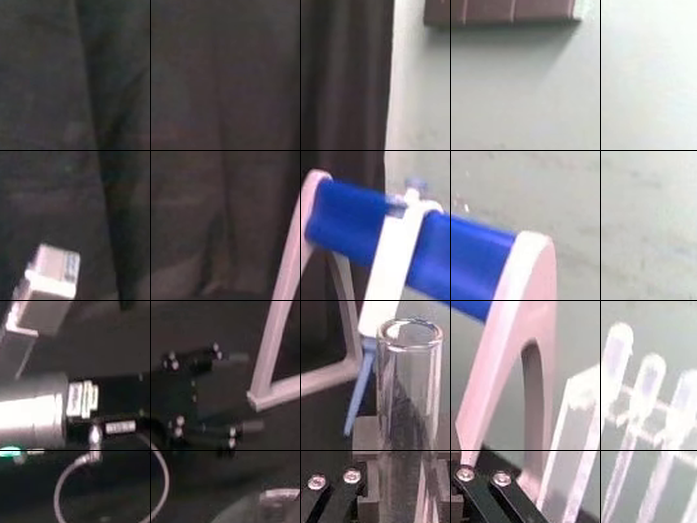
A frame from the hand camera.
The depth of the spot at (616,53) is 65.3 cm.
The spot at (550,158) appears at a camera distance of 75.0 cm.
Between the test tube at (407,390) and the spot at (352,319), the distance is 53.5 cm.
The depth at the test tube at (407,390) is 13.1 cm.
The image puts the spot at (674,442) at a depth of 29.8 cm.
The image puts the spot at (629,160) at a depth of 66.6 cm.
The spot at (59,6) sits 64.6 cm from the camera.
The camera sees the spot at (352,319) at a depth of 66.5 cm.
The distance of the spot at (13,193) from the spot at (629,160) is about 81.5 cm.
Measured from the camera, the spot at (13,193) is 68.8 cm away.
